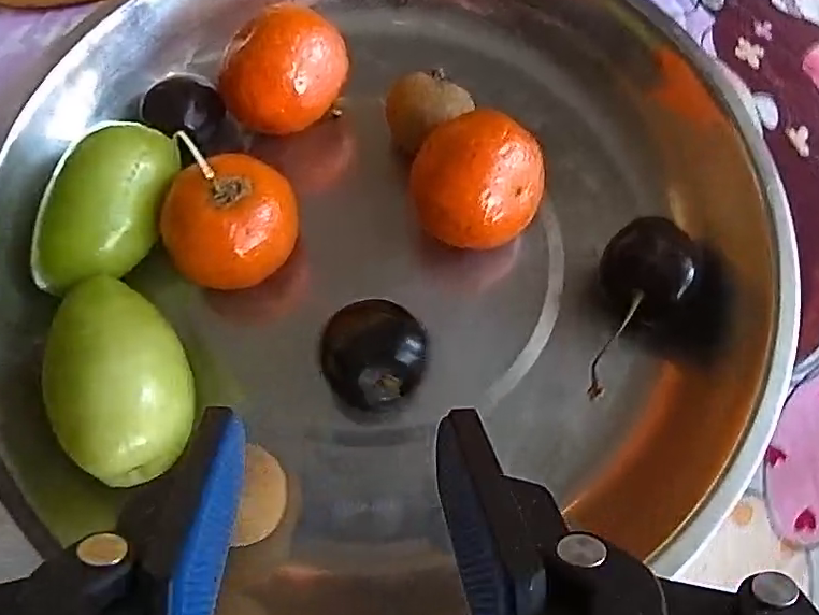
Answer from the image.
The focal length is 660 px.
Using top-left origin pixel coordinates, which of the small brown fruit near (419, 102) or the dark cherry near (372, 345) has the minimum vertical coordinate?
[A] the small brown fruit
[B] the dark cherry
A
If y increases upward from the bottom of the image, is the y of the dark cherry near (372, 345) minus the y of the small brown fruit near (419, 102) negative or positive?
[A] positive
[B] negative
B
